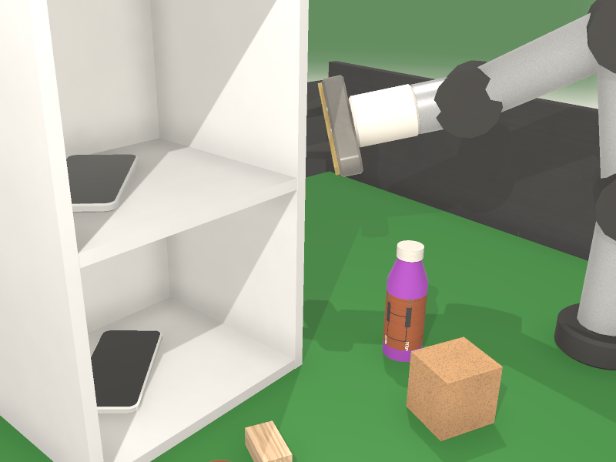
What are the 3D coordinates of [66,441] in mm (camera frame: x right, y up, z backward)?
(-211, -184, -590)

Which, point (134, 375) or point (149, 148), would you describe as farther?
point (149, 148)

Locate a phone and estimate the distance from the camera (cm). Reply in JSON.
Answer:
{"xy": [98, 181], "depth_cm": 63.4}

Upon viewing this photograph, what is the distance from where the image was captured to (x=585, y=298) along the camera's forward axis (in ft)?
2.594

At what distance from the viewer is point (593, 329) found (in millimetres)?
788

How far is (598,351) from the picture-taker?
76.9cm

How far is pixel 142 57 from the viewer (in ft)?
2.502

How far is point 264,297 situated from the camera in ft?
2.518

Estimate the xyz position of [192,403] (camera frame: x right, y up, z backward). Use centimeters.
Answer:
(-11.7, -17.6, -68.7)

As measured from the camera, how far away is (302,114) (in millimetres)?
660

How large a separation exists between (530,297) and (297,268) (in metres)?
0.390

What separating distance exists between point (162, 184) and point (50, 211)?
176mm

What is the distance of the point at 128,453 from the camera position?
61.7 centimetres

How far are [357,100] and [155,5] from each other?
0.840ft

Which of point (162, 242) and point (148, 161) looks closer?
point (148, 161)

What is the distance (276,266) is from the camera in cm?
73.9

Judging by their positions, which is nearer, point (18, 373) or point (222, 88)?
point (18, 373)

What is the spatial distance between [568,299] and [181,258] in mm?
529
